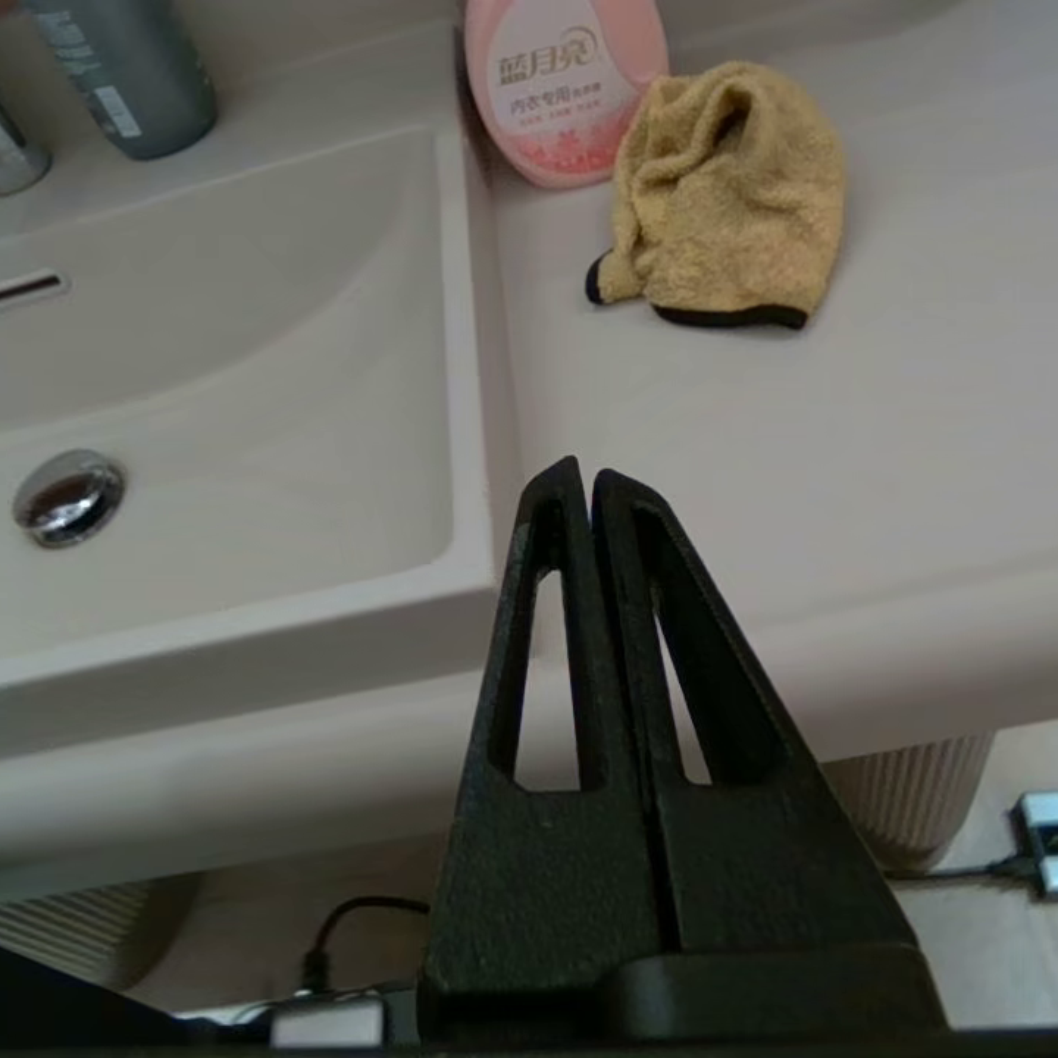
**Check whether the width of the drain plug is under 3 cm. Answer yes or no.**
No

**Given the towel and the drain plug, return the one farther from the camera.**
drain plug

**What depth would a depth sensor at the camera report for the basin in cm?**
61.1

